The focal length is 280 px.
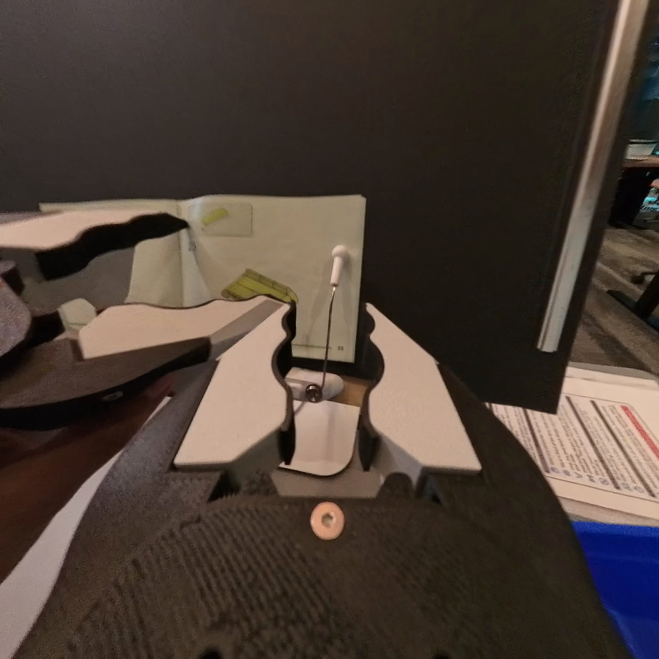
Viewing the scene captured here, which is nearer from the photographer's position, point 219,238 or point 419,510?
point 419,510

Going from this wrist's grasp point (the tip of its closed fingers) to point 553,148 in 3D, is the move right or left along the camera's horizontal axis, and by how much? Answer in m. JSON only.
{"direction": "right", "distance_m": 0.111}

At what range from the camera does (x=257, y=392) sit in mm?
81

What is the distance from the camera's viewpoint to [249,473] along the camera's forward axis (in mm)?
65

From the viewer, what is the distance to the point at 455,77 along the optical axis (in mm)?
141

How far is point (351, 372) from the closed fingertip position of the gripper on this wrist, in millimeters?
58

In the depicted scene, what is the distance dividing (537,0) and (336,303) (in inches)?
6.67

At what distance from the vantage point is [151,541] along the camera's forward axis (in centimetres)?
4.8

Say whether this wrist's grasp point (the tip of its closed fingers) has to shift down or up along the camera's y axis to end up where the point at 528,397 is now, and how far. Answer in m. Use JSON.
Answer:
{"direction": "down", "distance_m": 0.055}

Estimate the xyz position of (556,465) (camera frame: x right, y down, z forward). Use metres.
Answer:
(0.228, 0.137, 0.278)

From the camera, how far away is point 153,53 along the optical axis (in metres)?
0.177

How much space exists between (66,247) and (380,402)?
153 millimetres

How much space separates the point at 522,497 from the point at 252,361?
79mm

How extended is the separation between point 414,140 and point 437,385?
0.138 m

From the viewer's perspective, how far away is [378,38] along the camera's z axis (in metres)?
0.145

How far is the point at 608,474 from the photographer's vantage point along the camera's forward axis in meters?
0.269

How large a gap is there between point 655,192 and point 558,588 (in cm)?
568.9

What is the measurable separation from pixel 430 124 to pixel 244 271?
0.450 ft

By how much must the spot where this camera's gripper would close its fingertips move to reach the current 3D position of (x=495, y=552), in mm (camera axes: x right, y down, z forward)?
(28, 51, -107)

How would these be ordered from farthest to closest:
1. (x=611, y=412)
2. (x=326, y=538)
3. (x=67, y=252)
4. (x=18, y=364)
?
1. (x=611, y=412)
2. (x=67, y=252)
3. (x=18, y=364)
4. (x=326, y=538)

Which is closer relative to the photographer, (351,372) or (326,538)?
(326,538)

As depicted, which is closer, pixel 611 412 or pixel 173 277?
pixel 173 277

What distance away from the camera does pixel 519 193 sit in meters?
0.145

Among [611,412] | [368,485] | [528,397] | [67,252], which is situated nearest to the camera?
[67,252]

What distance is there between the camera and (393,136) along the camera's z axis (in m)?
0.153

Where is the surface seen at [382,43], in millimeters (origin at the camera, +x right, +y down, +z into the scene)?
(28, -150, 145)

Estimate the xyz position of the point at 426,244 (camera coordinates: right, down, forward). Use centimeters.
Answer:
(5.6, -4.9, 16.1)
